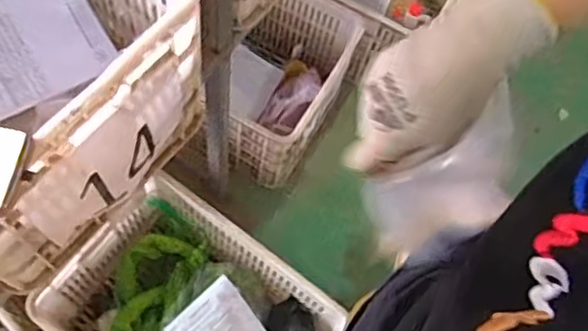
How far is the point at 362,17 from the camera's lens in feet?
4.345

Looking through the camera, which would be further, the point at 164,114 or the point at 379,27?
the point at 379,27

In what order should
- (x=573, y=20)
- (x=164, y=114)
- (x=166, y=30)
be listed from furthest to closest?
1. (x=164, y=114)
2. (x=166, y=30)
3. (x=573, y=20)

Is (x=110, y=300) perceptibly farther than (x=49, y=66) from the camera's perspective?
Yes

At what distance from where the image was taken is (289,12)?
4.581 ft

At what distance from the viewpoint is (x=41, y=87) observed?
698mm

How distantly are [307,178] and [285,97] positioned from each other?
21.5cm

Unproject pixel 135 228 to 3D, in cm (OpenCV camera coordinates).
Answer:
(-32.3, 12.8, 123.4)

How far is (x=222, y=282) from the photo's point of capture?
44.22 inches

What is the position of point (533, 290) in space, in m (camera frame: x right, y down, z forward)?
(0.093, 0.049, 0.244)

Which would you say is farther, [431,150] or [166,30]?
[166,30]

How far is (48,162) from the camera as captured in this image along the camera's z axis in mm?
551

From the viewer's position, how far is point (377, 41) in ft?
4.505

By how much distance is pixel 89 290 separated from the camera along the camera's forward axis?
121.3 centimetres

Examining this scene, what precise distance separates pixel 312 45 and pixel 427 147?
108.3 cm

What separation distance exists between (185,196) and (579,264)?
96.1 cm

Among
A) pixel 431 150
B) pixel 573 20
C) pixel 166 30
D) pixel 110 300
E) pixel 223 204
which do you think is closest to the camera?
pixel 573 20

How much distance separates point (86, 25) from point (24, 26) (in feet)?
0.233

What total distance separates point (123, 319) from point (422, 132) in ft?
2.952

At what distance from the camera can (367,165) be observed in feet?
1.390

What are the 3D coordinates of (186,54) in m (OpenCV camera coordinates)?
(-0.112, -0.114, 0.642)

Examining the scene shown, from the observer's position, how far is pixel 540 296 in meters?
0.242

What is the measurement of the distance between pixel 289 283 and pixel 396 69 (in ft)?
2.488
